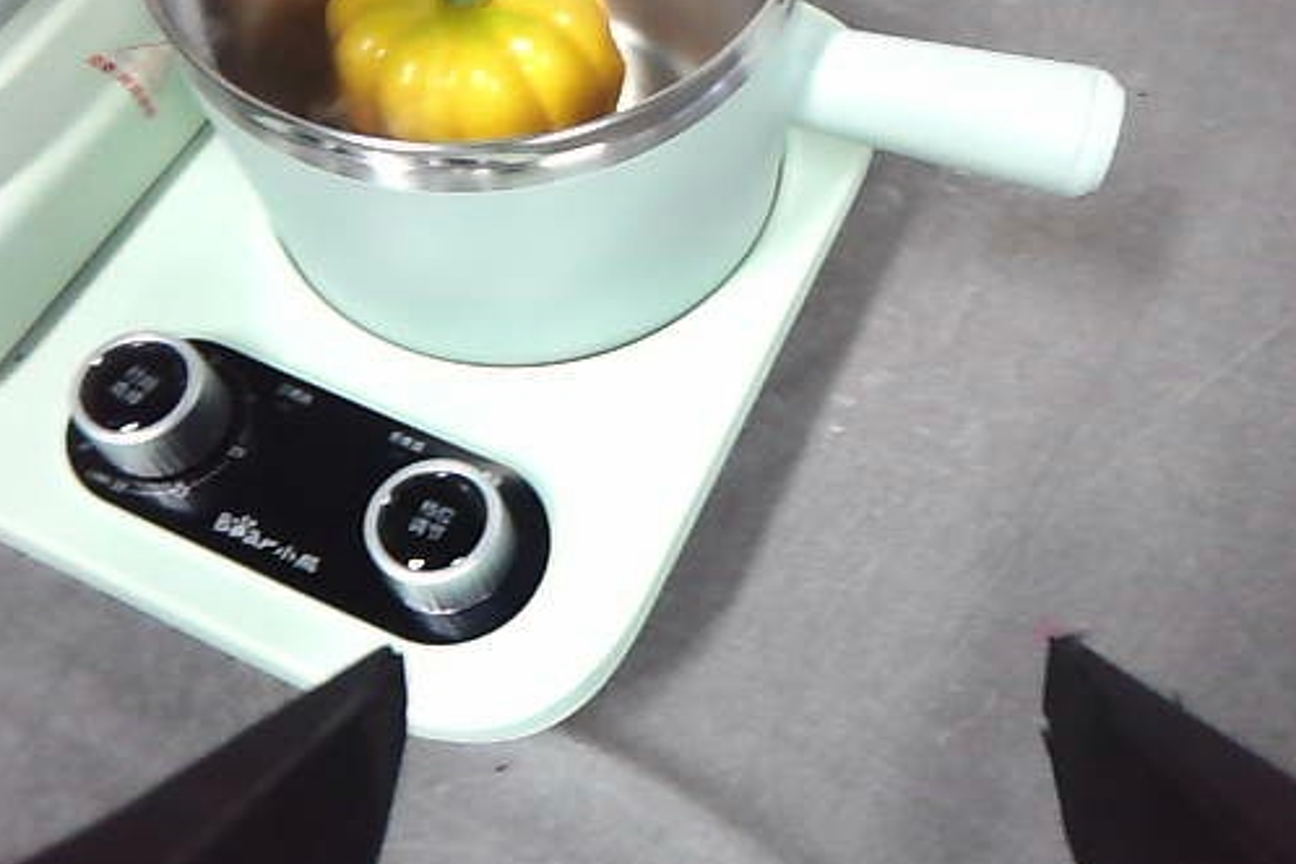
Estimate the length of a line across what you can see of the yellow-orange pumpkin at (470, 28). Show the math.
Actual span ≈ 7.6 cm
Opposite edges: (329, 34), (607, 24)
Span in the image = √((607 − 329)² + (34 − 24)²) = 278 px
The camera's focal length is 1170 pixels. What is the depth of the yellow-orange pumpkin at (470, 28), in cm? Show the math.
Depth = focal length × actual span ÷ span in the image = 1170 × 7.6 ÷ 278 = 32.0 cm
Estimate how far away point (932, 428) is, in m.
0.379
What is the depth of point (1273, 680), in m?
0.341
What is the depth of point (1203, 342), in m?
0.394
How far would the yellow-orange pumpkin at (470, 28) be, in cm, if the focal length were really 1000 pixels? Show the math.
Depth = focal length × actual span ÷ span in the image = 1000 × 7.6 ÷ 278 = 27.3 cm
